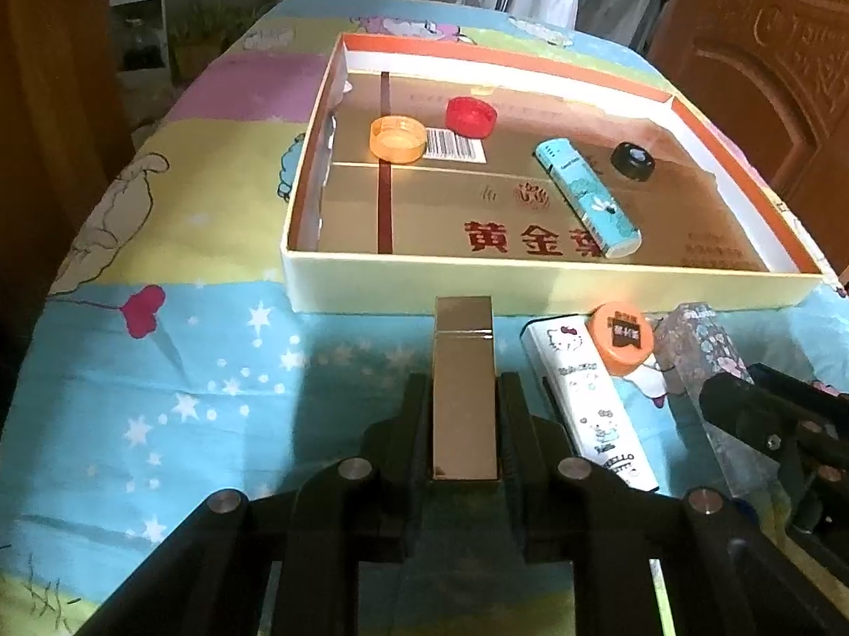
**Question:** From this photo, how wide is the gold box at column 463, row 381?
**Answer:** The gold box at column 463, row 381 has a width of 1.8 cm.

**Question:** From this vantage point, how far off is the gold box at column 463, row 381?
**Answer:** The gold box at column 463, row 381 sits 11.8 cm from the camera.

